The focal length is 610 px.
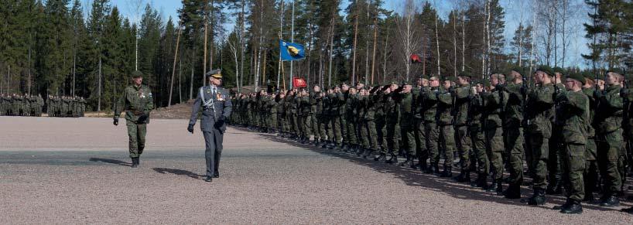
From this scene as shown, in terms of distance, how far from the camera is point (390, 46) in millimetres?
68562

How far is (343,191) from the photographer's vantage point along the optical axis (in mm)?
9250

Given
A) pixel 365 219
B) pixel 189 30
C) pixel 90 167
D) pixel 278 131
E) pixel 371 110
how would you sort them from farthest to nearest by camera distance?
1. pixel 189 30
2. pixel 278 131
3. pixel 371 110
4. pixel 90 167
5. pixel 365 219

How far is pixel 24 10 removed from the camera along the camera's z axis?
75.4 metres

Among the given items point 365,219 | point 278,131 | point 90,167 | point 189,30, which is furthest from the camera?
point 189,30

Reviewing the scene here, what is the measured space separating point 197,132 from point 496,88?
18.1 metres

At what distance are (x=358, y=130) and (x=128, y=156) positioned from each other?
5740mm

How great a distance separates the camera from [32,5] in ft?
260

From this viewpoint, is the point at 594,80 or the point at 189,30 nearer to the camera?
the point at 594,80

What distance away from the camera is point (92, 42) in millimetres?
78125

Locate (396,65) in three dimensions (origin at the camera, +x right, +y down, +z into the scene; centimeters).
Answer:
(804, -474, 6159)

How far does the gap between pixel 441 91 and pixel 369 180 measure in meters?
2.32

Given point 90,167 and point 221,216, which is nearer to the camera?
point 221,216

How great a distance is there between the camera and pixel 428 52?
6881 centimetres

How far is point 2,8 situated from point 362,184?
72.6m

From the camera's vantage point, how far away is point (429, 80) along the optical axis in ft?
39.5

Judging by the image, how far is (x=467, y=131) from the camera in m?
10.7

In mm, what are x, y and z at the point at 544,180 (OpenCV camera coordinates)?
(3109, 929, 8375)

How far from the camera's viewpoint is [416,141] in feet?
40.7

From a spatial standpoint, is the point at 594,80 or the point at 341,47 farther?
the point at 341,47

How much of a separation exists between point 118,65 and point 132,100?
70.9 m

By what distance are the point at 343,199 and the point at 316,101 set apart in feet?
34.8

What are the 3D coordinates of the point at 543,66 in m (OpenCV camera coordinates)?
(3.11, -0.62, 8.40)
